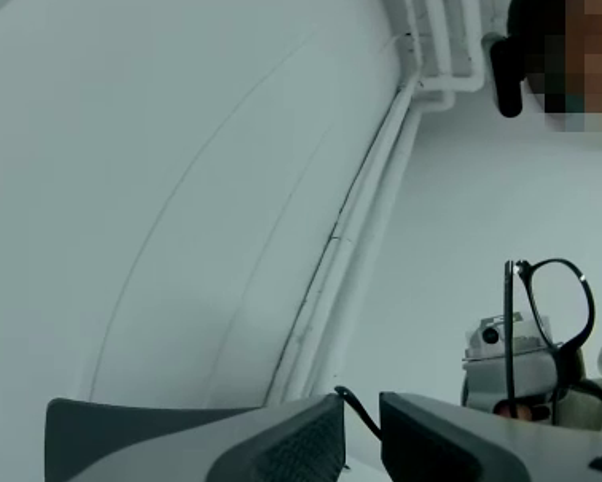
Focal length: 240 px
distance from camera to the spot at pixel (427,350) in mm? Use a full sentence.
The camera depth at the spot at pixel (427,350) is 721 mm.
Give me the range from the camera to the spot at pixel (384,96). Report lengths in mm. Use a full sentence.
Along the camera's viewing axis, the spot at pixel (384,96) is 1126 mm out.
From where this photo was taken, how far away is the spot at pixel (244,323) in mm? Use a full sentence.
From where the picture was taken, the spot at pixel (244,323) is about 605 mm away.
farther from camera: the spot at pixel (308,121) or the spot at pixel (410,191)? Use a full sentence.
Of the spot at pixel (308,121) and the spot at pixel (410,191), the one farther from the camera is the spot at pixel (410,191).
